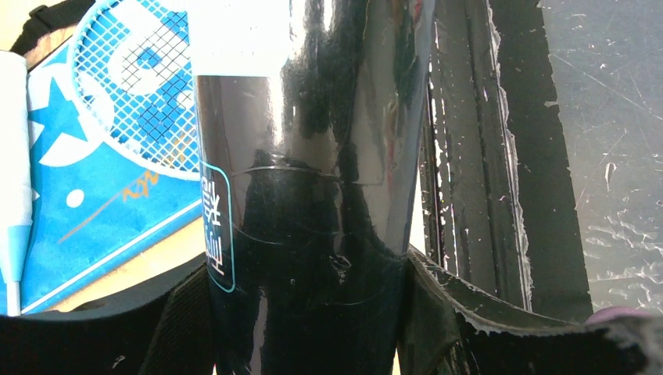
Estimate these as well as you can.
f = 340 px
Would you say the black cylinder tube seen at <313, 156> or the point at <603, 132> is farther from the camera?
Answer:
the point at <603, 132>
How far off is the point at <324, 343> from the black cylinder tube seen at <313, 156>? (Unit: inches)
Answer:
approx. 1.9 in
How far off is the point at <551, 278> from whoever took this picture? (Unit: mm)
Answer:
approx. 261 mm
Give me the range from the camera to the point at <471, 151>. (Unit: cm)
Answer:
approx. 29.3 cm
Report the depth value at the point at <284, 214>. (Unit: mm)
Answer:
approx. 76 mm
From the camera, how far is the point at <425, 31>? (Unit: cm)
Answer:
approx. 7.6 cm
